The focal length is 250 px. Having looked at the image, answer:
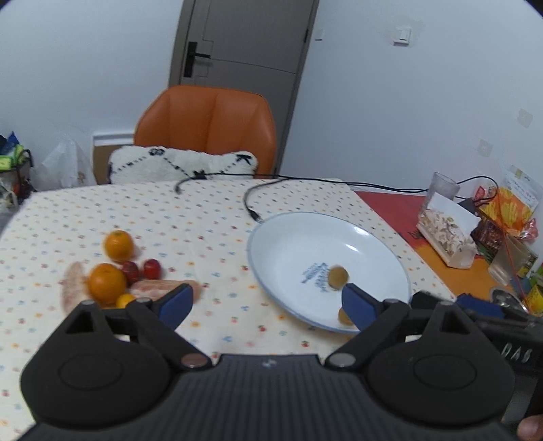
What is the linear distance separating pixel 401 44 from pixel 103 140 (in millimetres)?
1713

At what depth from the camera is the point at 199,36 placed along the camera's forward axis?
45.32 inches

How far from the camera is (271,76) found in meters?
1.470

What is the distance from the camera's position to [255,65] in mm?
1392

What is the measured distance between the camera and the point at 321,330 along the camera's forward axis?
0.802 ft

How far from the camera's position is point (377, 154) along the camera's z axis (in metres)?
1.054

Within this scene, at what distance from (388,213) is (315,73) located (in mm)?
1284

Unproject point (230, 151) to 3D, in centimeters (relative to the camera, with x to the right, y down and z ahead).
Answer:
(-12.7, -24.8, 80.4)

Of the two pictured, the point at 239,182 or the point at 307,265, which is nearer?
the point at 307,265

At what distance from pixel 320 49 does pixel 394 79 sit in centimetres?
67.7

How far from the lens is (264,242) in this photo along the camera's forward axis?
12.12 inches

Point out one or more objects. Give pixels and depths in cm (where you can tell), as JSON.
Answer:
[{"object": "orange chair", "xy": [207, 126], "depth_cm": 79.1}, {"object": "white plate", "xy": [299, 237], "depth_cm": 35.0}, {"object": "black cable", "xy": [254, 215]}, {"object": "white cushion", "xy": [183, 165], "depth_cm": 70.7}]

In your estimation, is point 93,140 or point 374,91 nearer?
point 374,91

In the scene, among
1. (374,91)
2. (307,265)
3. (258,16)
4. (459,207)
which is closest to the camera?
(307,265)

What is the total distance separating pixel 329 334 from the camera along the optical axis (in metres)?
0.241

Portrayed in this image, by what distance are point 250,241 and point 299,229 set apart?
9.5cm

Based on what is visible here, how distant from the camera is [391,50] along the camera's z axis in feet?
2.782

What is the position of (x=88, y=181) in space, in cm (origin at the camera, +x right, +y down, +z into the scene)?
(-107.3, -26.9, 120.5)
